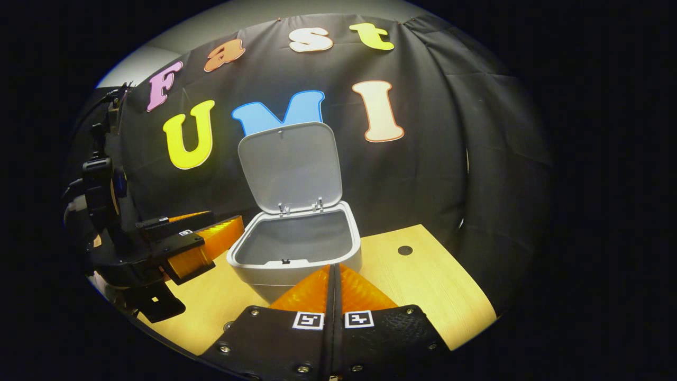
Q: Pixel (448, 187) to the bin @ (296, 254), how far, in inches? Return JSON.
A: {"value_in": 29.4}
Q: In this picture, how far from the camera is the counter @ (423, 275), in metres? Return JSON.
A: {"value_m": 0.419}
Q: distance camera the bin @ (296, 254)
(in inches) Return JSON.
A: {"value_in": 16.4}
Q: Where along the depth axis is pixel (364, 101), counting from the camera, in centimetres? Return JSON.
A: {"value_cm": 56.5}
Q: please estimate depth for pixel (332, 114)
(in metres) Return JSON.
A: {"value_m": 0.572}
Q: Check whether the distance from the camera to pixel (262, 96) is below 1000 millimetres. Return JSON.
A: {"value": true}
